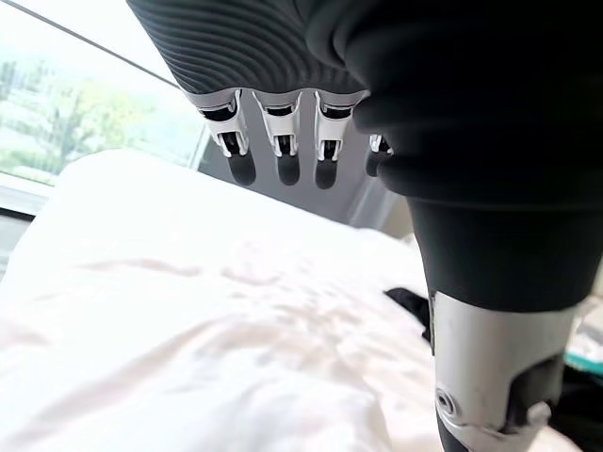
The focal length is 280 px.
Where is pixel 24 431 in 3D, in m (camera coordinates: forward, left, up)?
(0.132, 0.136, -0.094)

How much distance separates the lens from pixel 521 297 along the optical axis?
0.06 meters

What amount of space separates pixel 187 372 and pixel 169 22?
0.655 feet

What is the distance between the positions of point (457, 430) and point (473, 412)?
11 mm

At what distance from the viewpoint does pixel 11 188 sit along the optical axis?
122.2cm

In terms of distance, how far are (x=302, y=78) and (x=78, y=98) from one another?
5.378 feet

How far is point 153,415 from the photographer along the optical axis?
162 millimetres

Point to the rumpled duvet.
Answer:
[189,358]

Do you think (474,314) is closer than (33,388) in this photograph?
Yes

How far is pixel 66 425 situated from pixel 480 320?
0.638 feet

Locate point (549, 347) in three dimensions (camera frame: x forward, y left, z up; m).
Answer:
(0.064, -0.054, -0.026)

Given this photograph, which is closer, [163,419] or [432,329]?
[432,329]

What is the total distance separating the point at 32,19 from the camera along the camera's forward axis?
1109mm

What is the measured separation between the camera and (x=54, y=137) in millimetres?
1269

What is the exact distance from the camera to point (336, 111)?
0.442 feet

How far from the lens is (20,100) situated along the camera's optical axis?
3.886 feet

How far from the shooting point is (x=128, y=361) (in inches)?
7.29

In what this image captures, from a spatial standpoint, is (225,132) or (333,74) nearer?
(333,74)
